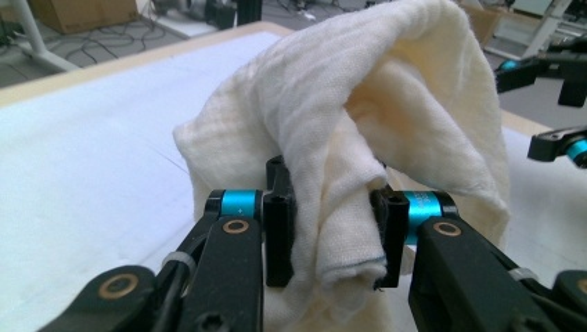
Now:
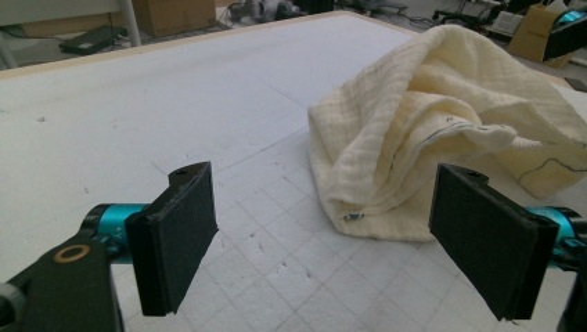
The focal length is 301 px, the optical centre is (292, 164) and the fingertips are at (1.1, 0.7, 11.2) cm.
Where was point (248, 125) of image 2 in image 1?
[123, 222]
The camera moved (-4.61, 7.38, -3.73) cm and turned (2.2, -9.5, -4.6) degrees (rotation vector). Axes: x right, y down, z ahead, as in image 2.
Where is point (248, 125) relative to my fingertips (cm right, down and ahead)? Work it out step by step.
Match in image 1: (123, 222)
Lens distortion: small
With the camera's turn undone = (123, 222) rotated by (-2.2, 9.5, 4.6) degrees = (178, 218)
Disparity in y = 218 - 125 = 93 px
Pixels from centre = 218 - 164 = 54 px
Depth = (focal length · move down - pixels from centre · move ahead) / disparity = (301 · 7.38 - 54 · (-3.73)) / 93 = (2221.38 - (-201.42)) / 93 = 2422.8 / 93 = 26.1 cm
Right of the camera = (x - centre x) · depth / focal length = (248 - 292) · 26.1 / 301 = -3.8 cm
Down from the camera = (y - centre y) · depth / focal length = (125 - 164) · 26.1 / 301 = -3.4 cm
Offset = (right, down, depth) - fingertips = (-3.8, -3.4, 26.1) - (1.1, 0.7, 11.2) = (-4.9, -4.1, 14.9) cm
Between the fingers? no
